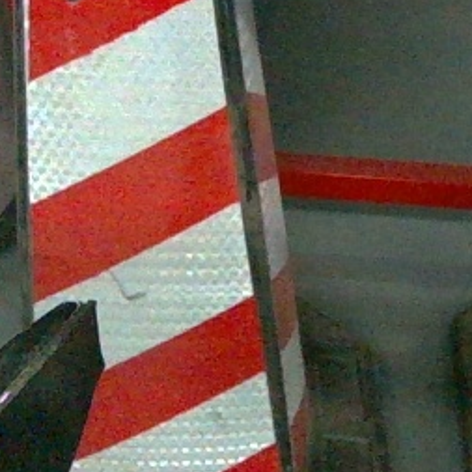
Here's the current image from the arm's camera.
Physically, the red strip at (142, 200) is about 13.7 centimeters in length.
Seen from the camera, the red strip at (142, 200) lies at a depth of 43.1 centimeters.
